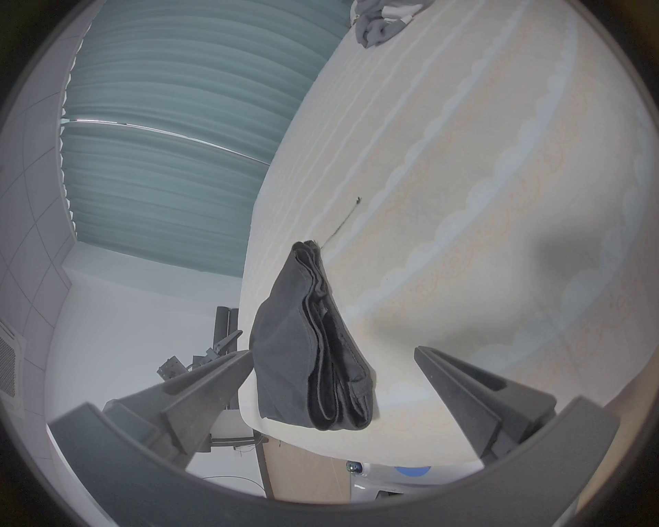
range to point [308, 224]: 11.3 in
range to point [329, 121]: 12.7 in
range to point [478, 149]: 3.3 in
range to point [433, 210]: 4.3 in
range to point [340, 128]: 10.5 in
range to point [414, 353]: 4.0 in
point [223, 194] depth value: 58.4 in
